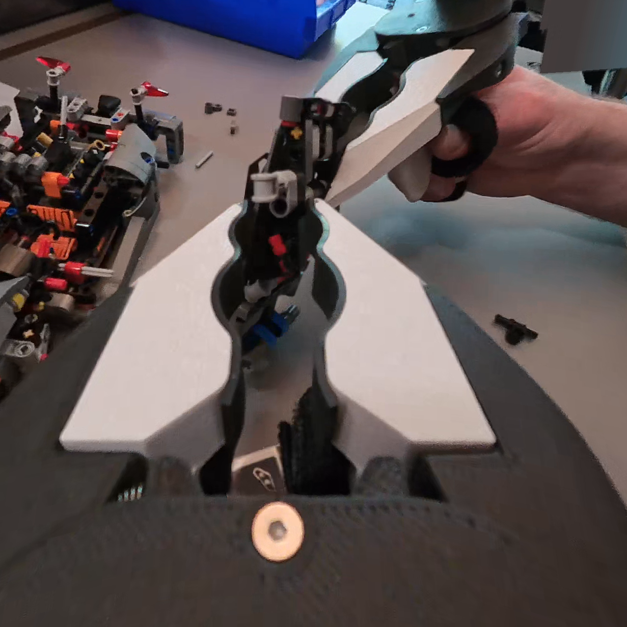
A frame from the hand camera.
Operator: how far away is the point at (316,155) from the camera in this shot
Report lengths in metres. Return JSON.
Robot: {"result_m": 0.146}
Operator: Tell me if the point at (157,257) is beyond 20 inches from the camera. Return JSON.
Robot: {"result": false}
